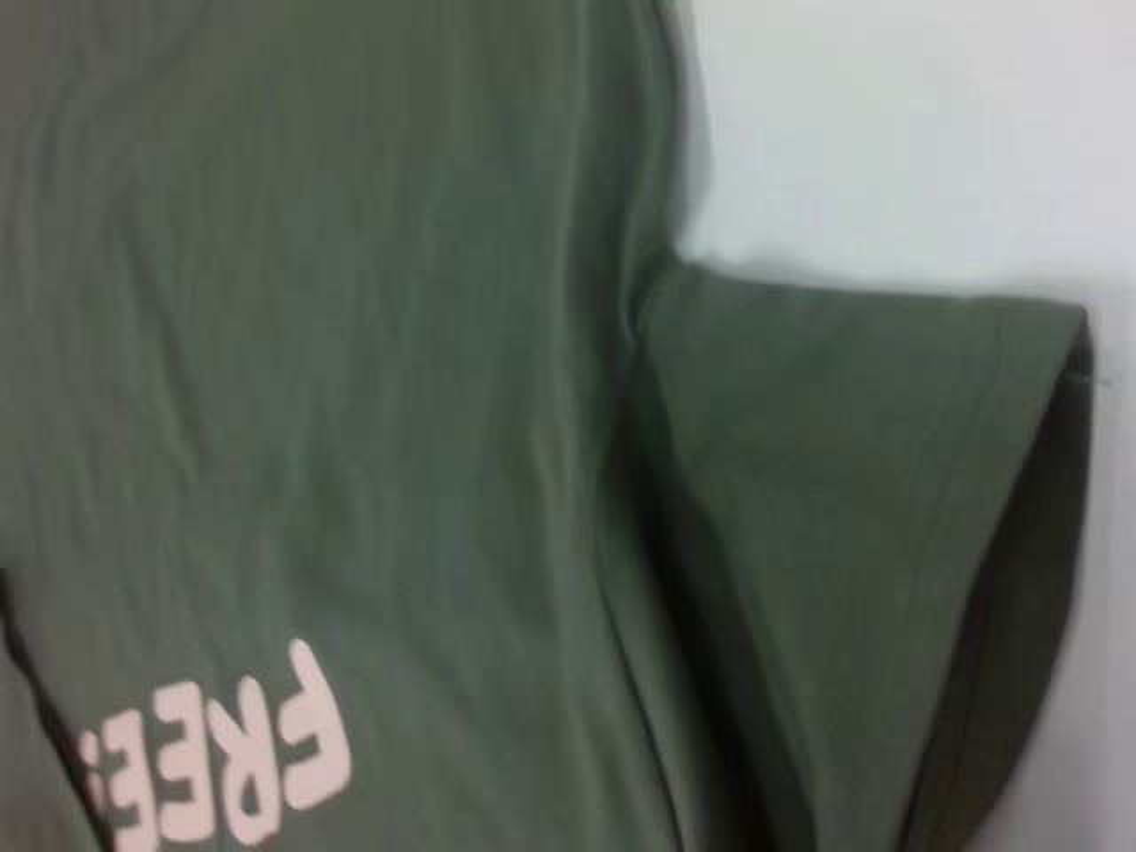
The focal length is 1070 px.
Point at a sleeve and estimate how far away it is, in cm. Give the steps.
Pixel: (870, 460)
Edge pixels: (657, 546), (1072, 593)
Span in pixels = √((1072 - 657)² + (593 - 546)²) = 418 px
True span ≈ 8.7 cm
Distance from the camera = focal length · true span / span in pixels = 1070 · 8.7 / 418 = 22.3 cm
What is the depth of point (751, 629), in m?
0.230
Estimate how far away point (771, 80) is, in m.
0.243
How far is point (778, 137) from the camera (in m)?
0.240
